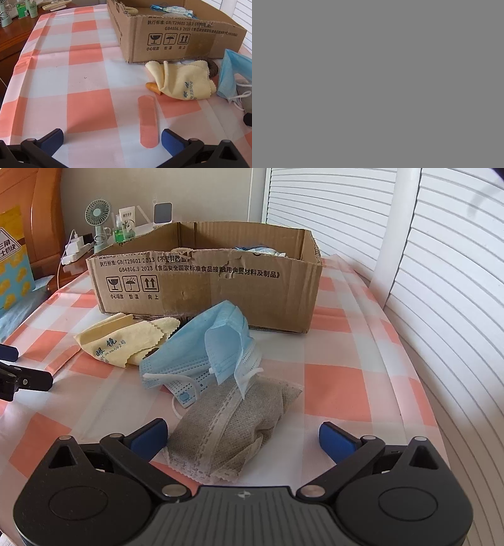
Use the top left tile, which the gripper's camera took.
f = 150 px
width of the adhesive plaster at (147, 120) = 2cm
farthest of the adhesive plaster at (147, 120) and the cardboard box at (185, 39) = the cardboard box
